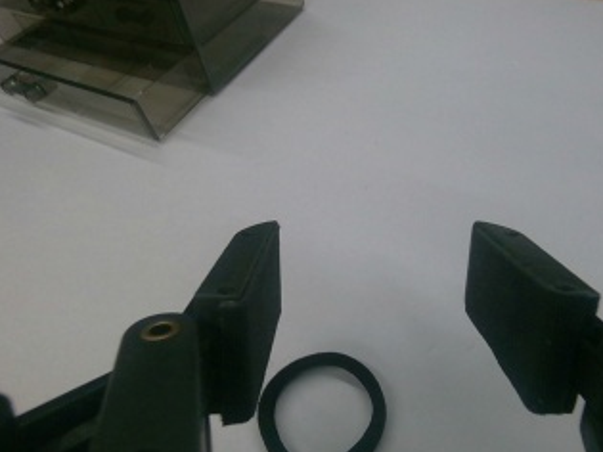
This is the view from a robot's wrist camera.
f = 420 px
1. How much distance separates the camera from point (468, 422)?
14.6 centimeters
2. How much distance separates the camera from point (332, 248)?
20.2 centimeters
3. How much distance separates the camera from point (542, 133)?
22.9 centimeters
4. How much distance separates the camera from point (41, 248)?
23.0 centimeters
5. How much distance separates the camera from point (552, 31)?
29.1 centimeters
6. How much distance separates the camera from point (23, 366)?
18.8 centimeters
